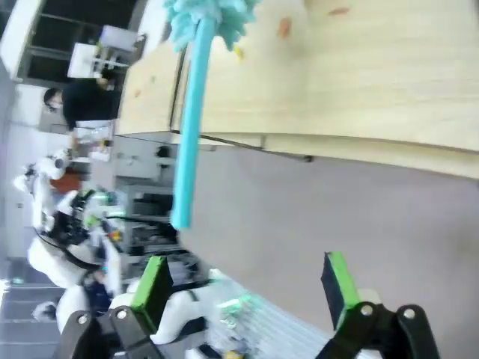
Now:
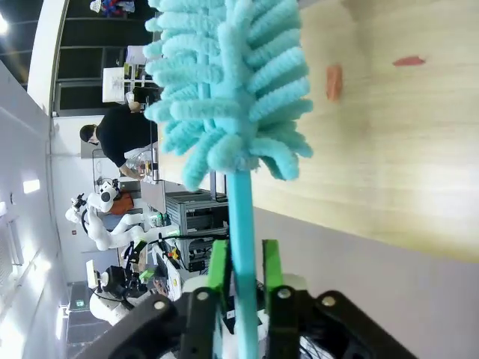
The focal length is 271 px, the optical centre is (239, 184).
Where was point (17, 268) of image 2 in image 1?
out of view
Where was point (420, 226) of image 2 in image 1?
[338, 116]
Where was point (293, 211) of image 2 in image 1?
[238, 127]
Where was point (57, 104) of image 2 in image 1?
[24, 70]
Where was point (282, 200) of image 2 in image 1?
[230, 120]
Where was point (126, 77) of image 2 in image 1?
[97, 56]
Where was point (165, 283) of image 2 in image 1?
[104, 265]
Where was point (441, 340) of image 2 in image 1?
hidden
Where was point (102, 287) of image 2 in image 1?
[46, 231]
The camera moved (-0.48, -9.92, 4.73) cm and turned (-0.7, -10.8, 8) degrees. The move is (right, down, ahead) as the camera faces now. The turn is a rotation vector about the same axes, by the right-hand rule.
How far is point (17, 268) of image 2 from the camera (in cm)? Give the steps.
Match in image 1: out of view, so can't triangulate
Depth ≈ 328.8 cm
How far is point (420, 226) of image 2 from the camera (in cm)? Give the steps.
Match in image 1: (338, 116)
Lens distortion: too large to triangulate
Depth ≈ 14.5 cm
